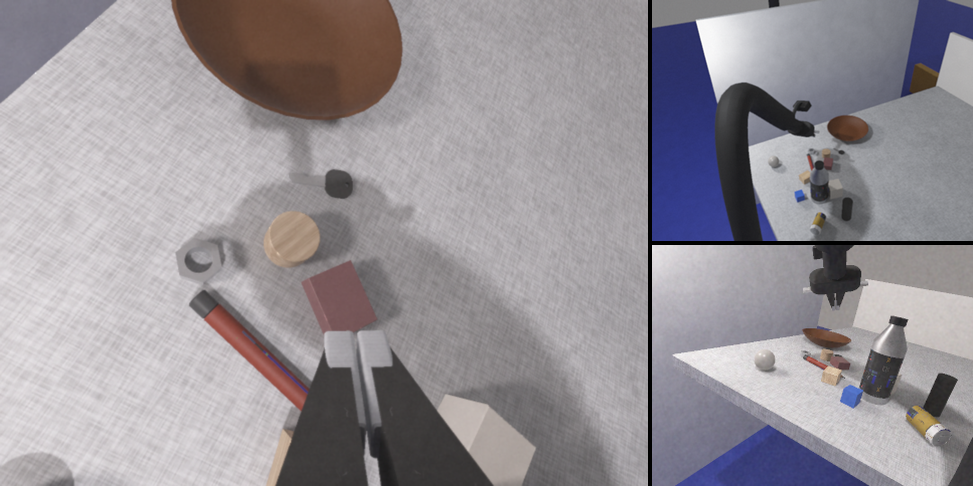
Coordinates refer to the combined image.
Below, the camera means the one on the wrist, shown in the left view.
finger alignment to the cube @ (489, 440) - 96 millimetres right; 135 millimetres down
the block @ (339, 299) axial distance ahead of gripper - 119 millimetres
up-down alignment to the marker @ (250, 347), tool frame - 81 millimetres down
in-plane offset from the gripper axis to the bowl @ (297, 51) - 27 millimetres left; 92 millimetres up
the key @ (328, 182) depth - 277 millimetres
